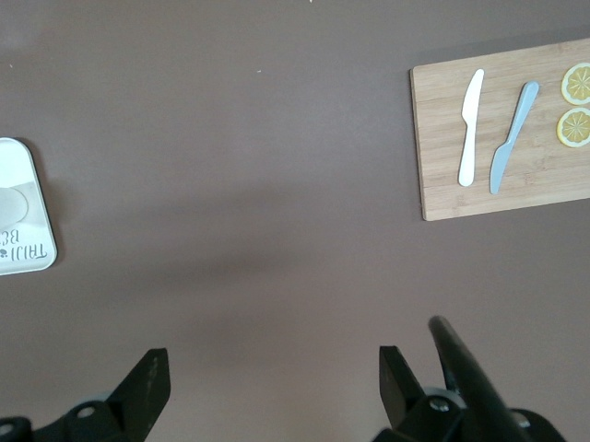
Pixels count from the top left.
Distance of the wooden cutting board @ (442,147) relative to pixel (441,180)? No need to be exact.
5 cm
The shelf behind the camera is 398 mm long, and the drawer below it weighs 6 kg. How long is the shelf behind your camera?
398 mm
From the camera, how far is the wooden cutting board @ (442,147)? No need to be exact.
55 cm
does the camera sit more than 40 cm from the tray @ (23,184)
yes
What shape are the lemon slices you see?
Round
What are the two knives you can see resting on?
A wooden cutting board
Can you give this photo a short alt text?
A robot gripper's view of a grey-brown surface with a few kitchen items near the edges.
